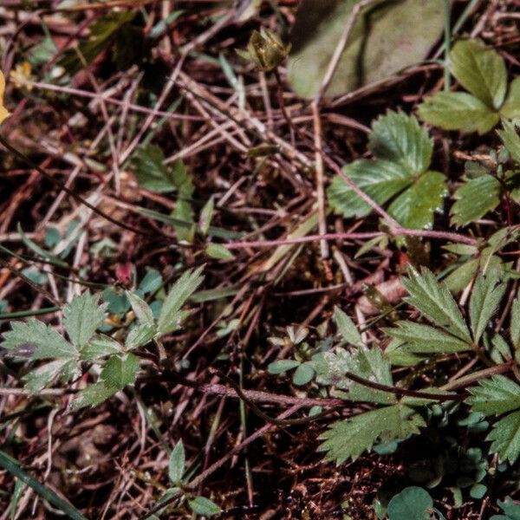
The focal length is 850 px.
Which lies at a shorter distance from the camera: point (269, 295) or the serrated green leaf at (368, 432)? The serrated green leaf at (368, 432).
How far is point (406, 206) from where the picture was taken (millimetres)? 206 mm.
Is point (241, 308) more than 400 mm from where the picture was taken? Nope.
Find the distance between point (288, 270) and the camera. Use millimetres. 219 mm.
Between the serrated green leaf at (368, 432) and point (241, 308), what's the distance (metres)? 0.056 m.
